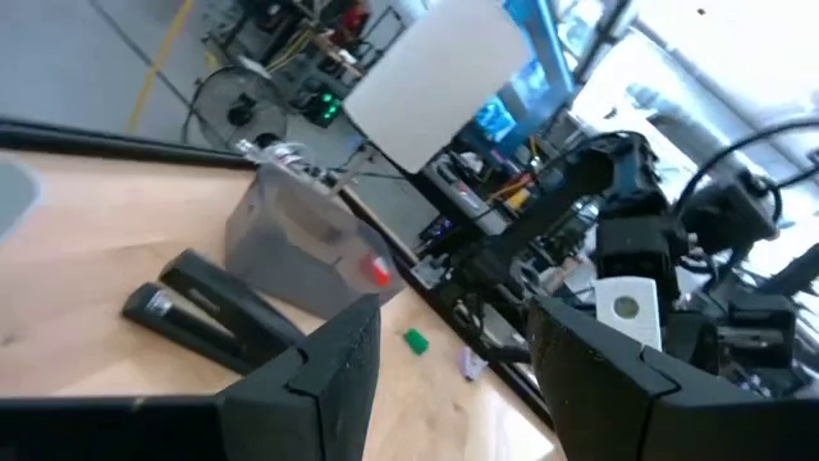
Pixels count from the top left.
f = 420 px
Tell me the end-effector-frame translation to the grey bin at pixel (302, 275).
13.0 cm to the left / 13.8 cm down / 30.8 cm forward.

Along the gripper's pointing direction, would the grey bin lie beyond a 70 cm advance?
No.

